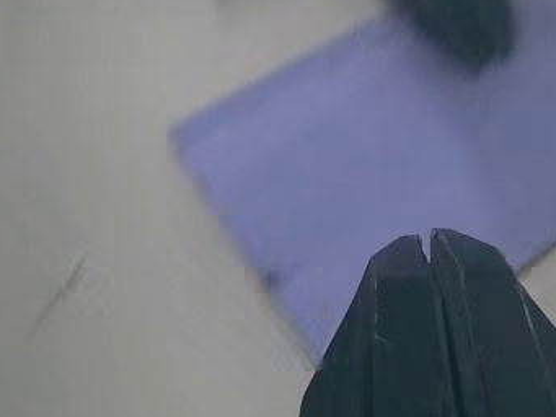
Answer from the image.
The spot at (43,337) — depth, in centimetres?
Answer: The spot at (43,337) sits about 14.2 centimetres away.
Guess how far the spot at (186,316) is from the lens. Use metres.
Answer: Estimated at 0.130 metres.
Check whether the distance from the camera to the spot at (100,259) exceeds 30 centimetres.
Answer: no
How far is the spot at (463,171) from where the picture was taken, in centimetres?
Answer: It's roughly 12.8 centimetres from the lens.
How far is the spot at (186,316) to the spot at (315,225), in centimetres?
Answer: I'd say 3.1 centimetres.
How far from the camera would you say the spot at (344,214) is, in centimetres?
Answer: 13.0 centimetres or so.
